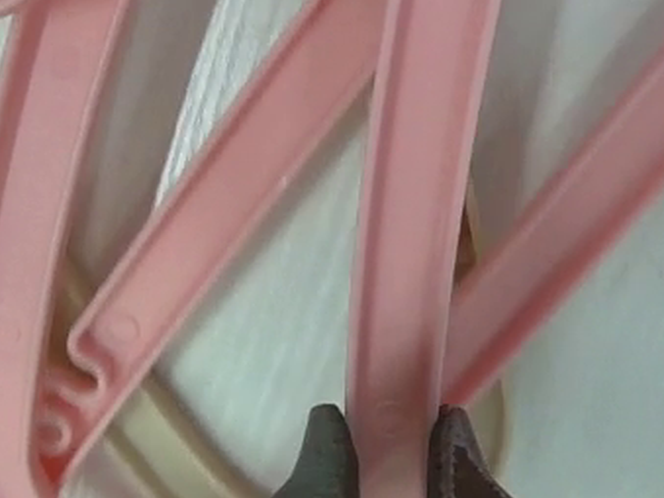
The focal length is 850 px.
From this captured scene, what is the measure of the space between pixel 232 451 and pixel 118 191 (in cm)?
5.8

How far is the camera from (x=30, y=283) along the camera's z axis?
15.7cm

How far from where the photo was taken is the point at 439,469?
11.1cm

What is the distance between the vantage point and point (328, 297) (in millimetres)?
168

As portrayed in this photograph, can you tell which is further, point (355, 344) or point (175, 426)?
point (175, 426)

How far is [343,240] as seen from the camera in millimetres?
164

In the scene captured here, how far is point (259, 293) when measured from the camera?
0.555 feet

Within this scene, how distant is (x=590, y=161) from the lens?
5.87 inches

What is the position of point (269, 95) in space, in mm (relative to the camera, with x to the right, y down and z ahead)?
(-10, -26, 150)

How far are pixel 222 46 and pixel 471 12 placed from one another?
4.9cm

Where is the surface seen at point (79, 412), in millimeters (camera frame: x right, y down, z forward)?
(-49, 32, 169)

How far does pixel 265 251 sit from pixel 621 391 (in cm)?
7.6

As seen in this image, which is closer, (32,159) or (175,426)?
(32,159)

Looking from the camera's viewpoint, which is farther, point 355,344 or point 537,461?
point 537,461

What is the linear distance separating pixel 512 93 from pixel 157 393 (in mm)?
91

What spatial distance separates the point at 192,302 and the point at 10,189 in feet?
0.119

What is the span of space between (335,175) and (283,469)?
0.063 metres

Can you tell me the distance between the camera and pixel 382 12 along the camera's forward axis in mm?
145

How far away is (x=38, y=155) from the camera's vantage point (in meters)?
0.151

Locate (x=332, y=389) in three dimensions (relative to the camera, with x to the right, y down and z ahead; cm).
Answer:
(0.0, 2.9, 17.2)

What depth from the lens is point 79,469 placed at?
0.178 meters
